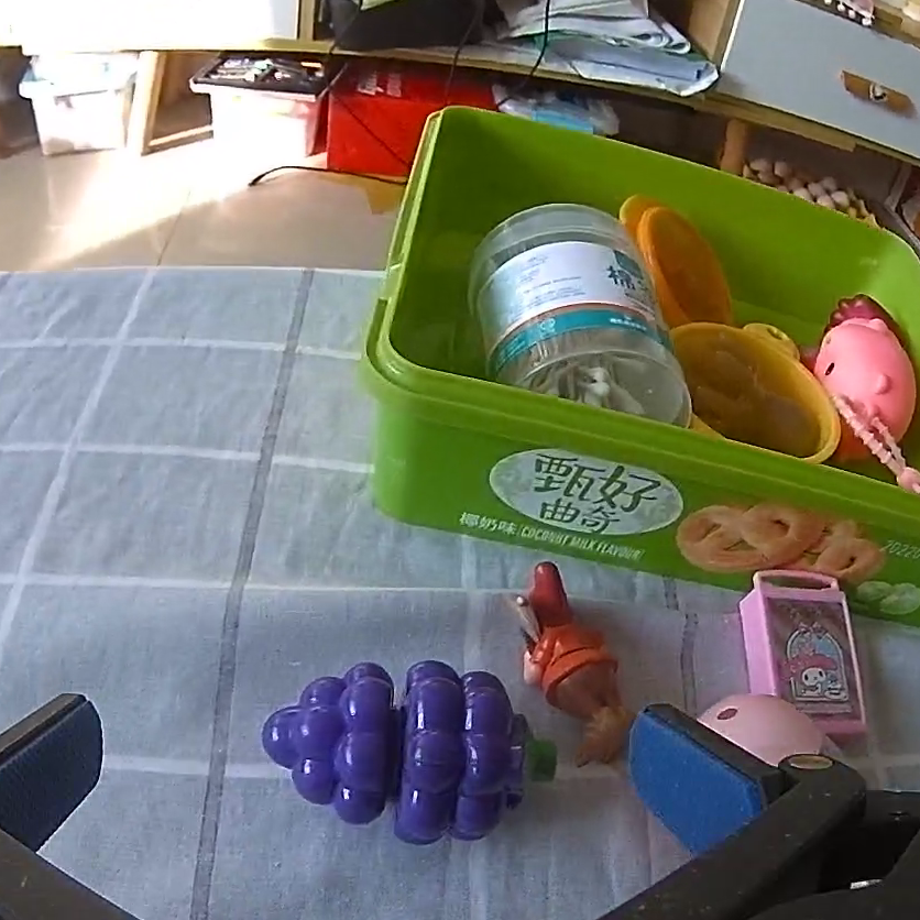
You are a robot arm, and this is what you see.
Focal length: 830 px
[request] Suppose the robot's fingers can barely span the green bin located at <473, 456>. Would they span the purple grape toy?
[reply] Yes.
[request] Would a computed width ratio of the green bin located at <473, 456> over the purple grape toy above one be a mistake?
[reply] No.
